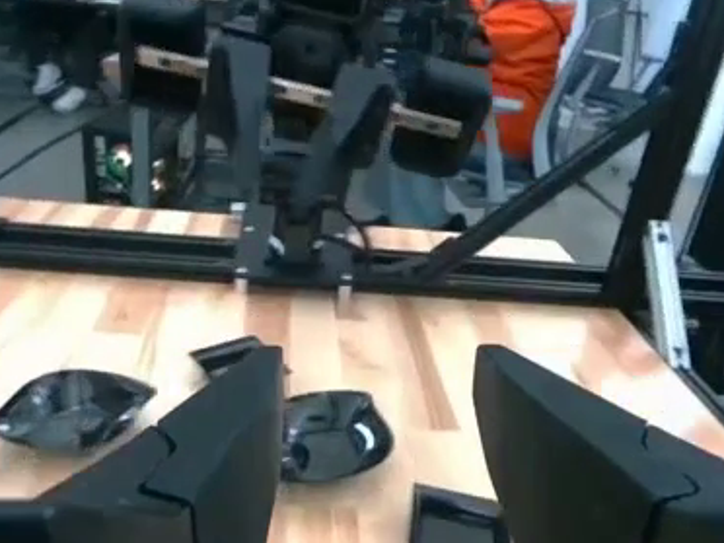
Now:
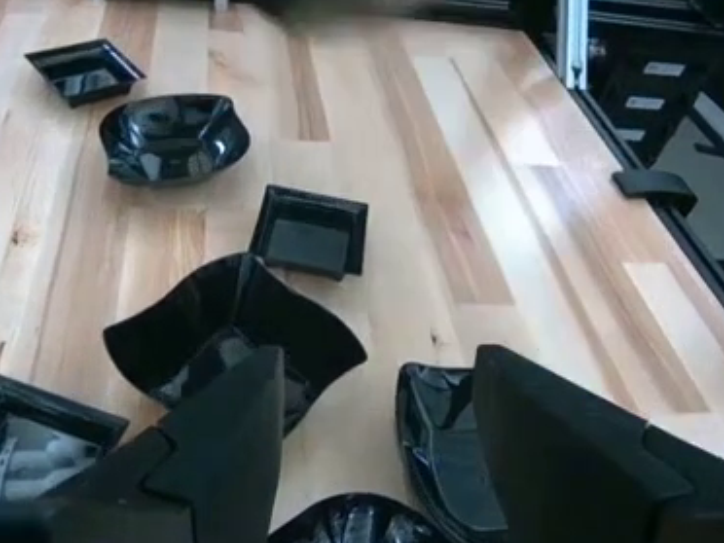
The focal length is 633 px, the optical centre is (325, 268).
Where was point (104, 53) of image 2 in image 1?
[253, 348]
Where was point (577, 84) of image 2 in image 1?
[680, 363]
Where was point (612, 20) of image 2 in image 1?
[699, 297]
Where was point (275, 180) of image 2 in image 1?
[417, 476]
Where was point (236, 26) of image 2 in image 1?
[359, 315]
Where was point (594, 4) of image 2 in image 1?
[681, 284]
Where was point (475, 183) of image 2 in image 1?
hidden
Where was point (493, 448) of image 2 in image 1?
on the gripper
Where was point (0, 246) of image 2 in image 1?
out of view
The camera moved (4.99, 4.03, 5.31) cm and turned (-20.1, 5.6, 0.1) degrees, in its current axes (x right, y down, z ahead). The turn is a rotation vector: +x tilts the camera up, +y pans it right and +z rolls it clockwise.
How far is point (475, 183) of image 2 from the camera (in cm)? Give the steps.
Same point in image 1: hidden, so can't triangulate
Depth by eye ≈ 44.0 cm
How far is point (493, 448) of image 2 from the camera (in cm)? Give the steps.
Same point in image 1: it moves with the camera, so can't triangulate
Depth by eye ≈ 9.7 cm
